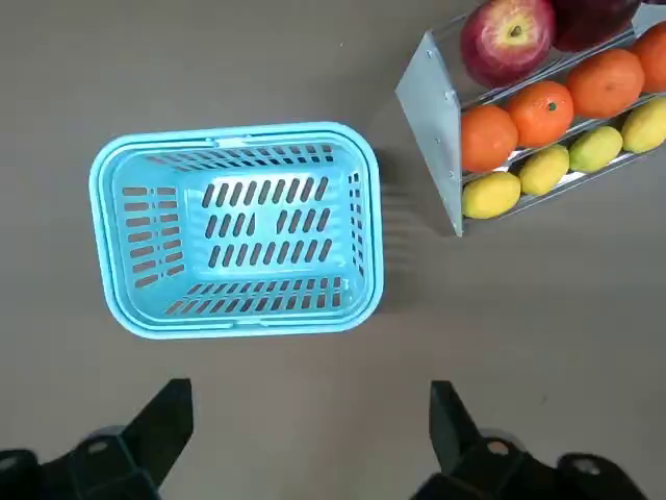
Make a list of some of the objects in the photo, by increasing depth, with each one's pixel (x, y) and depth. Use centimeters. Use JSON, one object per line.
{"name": "red apple", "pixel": [503, 42], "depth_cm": 34.4}
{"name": "metal fruit rack", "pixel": [436, 88], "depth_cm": 41.6}
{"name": "orange fruit", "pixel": [605, 84], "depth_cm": 43.5}
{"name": "orange fruit", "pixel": [489, 135], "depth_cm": 44.3}
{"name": "orange fruit", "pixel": [541, 113], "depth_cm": 44.8}
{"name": "yellow lemon", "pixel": [594, 150], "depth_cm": 55.0}
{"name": "yellow lemon", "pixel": [493, 195], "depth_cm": 55.2}
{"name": "yellow lemon", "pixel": [543, 170], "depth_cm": 55.6}
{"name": "blue plastic basket", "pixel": [262, 230], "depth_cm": 62.7}

